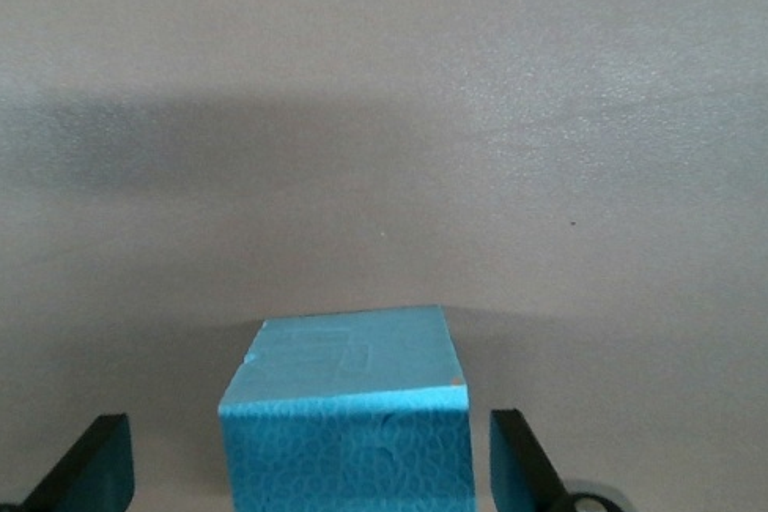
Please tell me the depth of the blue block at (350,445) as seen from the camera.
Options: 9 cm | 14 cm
14 cm
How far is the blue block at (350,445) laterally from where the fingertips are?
right: 1 cm
